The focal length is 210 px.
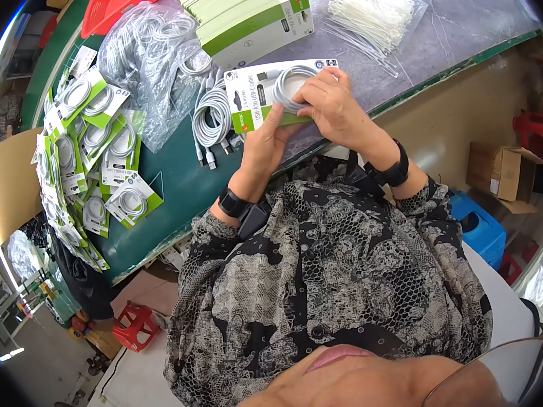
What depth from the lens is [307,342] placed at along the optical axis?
15.6cm

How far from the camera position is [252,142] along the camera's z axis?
0.957ft

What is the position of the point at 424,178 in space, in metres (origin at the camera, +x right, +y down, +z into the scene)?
(0.238, -0.038, 0.260)

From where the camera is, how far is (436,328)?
12.4 centimetres

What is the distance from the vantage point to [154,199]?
42.6cm

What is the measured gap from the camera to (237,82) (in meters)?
0.269

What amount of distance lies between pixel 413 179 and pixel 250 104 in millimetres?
267

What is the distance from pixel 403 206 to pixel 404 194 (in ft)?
0.105

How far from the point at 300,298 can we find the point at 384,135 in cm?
23.6

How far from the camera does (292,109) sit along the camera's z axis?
0.281 metres

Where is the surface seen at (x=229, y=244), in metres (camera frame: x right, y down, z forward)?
(-0.074, 0.071, 0.356)

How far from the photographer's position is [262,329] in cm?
17.2

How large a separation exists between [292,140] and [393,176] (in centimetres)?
18.3

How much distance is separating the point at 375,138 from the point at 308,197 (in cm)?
13.0

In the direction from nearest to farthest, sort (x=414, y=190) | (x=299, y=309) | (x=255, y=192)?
(x=299, y=309) < (x=414, y=190) < (x=255, y=192)

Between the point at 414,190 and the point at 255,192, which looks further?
the point at 255,192

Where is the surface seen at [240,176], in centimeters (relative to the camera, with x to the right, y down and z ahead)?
(-4.8, -4.2, 31.6)

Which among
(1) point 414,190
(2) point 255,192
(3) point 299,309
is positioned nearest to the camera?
(3) point 299,309

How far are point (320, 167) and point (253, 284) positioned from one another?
0.957ft

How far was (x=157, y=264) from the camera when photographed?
3.221ft

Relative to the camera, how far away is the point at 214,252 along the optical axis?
34.3cm

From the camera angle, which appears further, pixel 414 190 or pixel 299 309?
pixel 414 190
